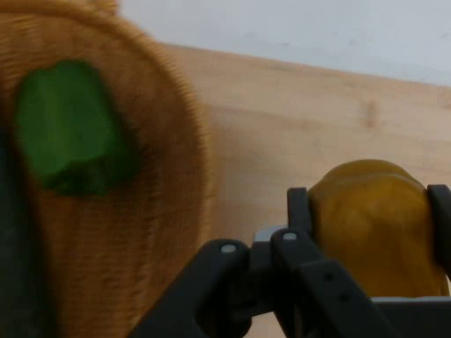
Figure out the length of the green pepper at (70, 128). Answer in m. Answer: 0.093m
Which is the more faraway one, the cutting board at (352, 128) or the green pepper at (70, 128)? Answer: The cutting board
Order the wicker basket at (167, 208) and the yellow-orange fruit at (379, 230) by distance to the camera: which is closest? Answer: The yellow-orange fruit
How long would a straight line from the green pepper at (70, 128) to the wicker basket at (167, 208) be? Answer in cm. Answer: 8.5cm
